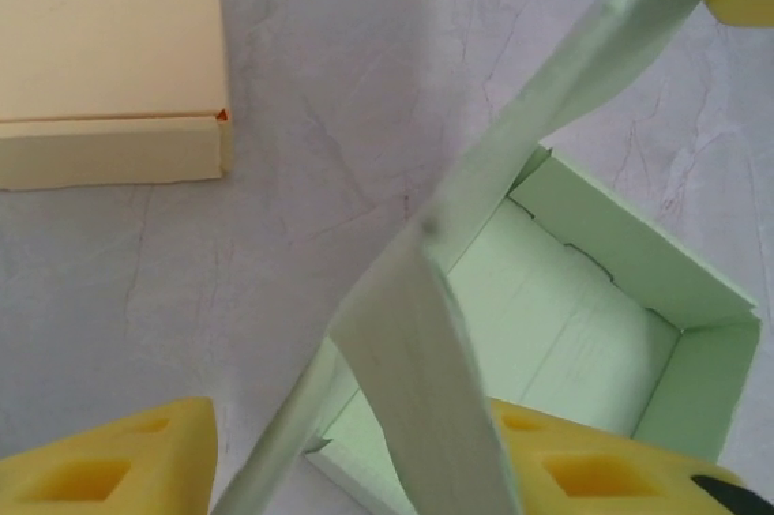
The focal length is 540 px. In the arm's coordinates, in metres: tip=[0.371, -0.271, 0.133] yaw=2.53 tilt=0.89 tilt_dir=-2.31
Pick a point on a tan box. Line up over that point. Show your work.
Tan box: at (75, 64)
Going straight down, the gripper lands at: (285, 447)
Offset right in the picture ≈ -0.083 m
Offset up in the picture ≈ 0.125 m
Picture right, in the arm's axes = (cos(yaw), sin(yaw)) = (cos(2.53), sin(2.53)) = (-0.819, 0.574)
Picture up, in the arm's axes = (-sin(yaw), cos(yaw)) = (-0.574, -0.819)
Move = offset right × picture right + offset up × picture up = -0.083 × (-0.819, 0.574) + 0.125 × (-0.574, -0.819) = (-0.004, -0.150) m
New position = tip + move = (0.371, -0.271) + (-0.004, -0.150) = (0.367, -0.421) m
Distance to move = √((-0.004)² + (-0.150)²) = 0.150 m
Already lined up (within 0.02 m)? 0.150 ≥ 0.02, so no
